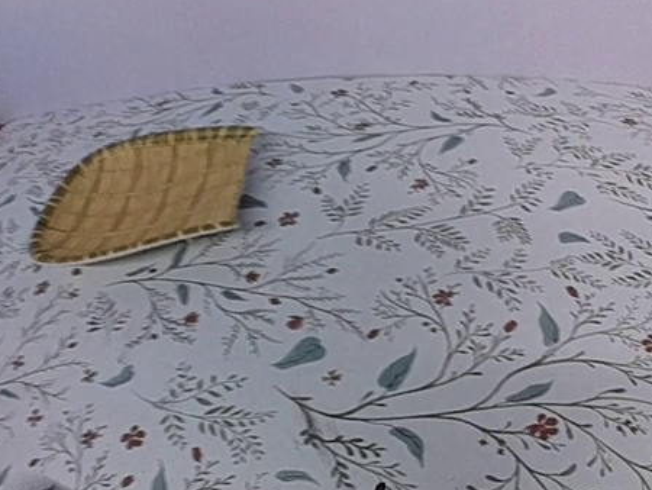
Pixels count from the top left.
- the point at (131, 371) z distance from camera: 315 mm
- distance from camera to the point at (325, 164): 428 mm
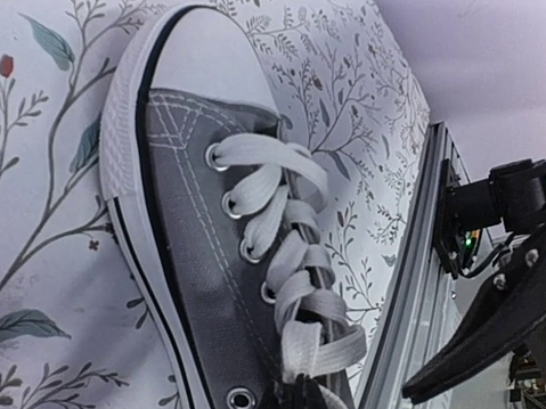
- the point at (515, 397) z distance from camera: 611 mm
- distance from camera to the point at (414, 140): 448 mm
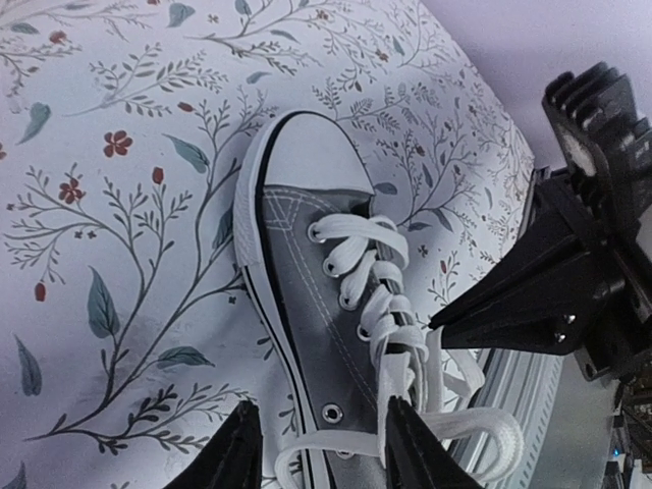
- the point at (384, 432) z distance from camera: 104 mm
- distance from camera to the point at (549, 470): 285 mm
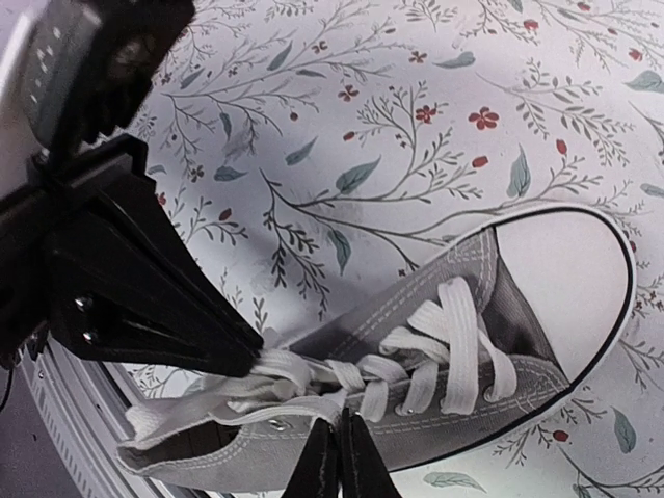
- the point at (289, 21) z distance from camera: 275 mm
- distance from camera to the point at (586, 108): 159 mm
